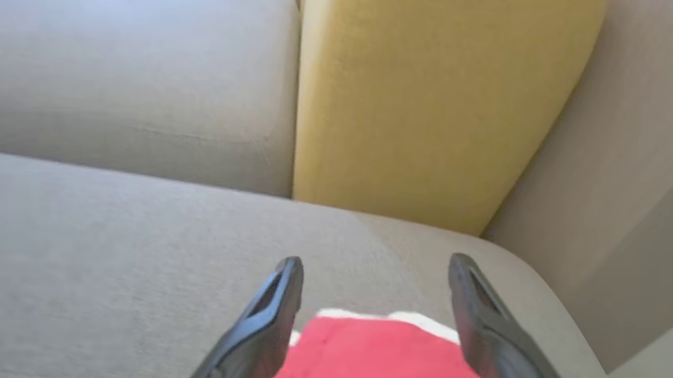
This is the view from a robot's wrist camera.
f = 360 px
Prompt: At what distance from the camera does pixel (x=346, y=125) appear?
Response: ~448 millimetres

Prompt: please estimate depth for pixel (x=242, y=281)
Response: ~263 millimetres

Prompt: Which lies at a shorter distance from the camera: pixel (x=439, y=311) or pixel (x=569, y=201)?
Response: pixel (x=439, y=311)

Prompt: Range to pixel (x=455, y=137)?
Response: ~452 millimetres

Prompt: depth check: pixel (x=64, y=376) beyond pixel (x=106, y=284)?
Response: no

Prompt: How far apart are pixel (x=242, y=281) and pixel (x=346, y=125) in real space, point to point?
Response: ~245 millimetres

Prompt: Kindly provide the distance between pixel (x=64, y=376) and pixel (x=106, y=284).
Response: ~63 millimetres

